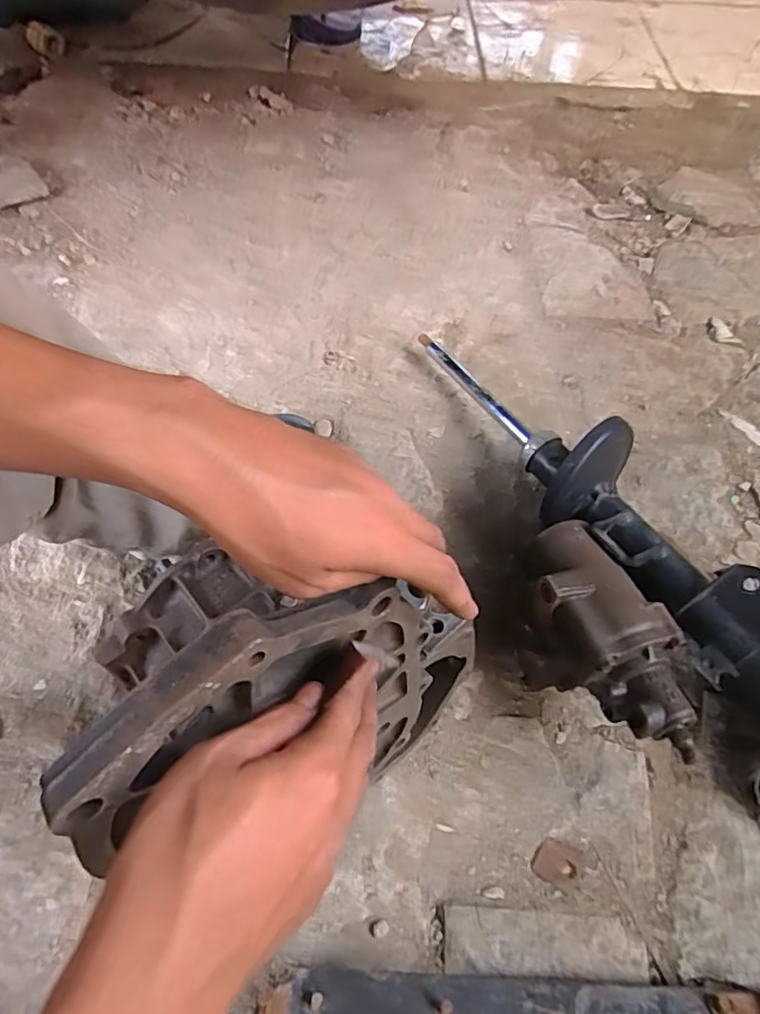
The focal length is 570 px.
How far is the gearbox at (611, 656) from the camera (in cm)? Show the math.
Endpoints: (540, 531), (691, 762)
Physical size ≈ 27.8 cm
Apparent size = √((691 − 540)² + (762 − 531)²) = 276 px
Distance from the camera = focal length × physical size ÷ apparent size = 570 × 27.8 ÷ 276 = 57.4 cm
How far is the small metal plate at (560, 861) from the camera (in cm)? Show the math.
Endpoints: (535, 850), (580, 877)
Physical size ≈ 5.1 cm
Apparent size = √((580 − 535)² + (877 − 850)²) = 52 px
Distance from the camera = focal length × physical size ÷ apparent size = 570 × 5.1 ÷ 52 = 55.9 cm
